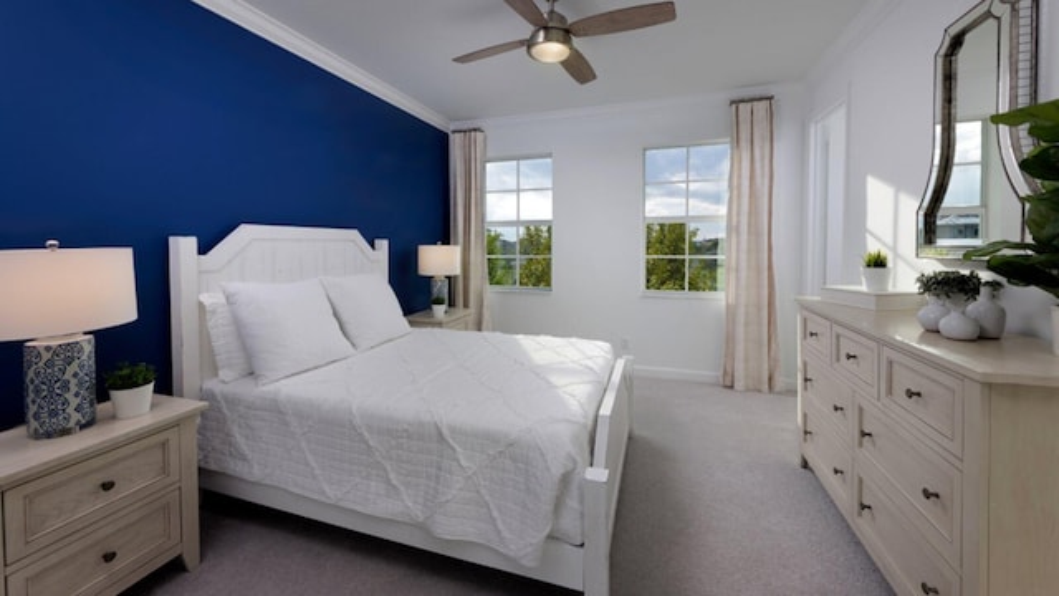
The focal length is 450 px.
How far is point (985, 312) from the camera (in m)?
1.449
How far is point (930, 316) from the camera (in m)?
1.549
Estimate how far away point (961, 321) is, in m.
1.422
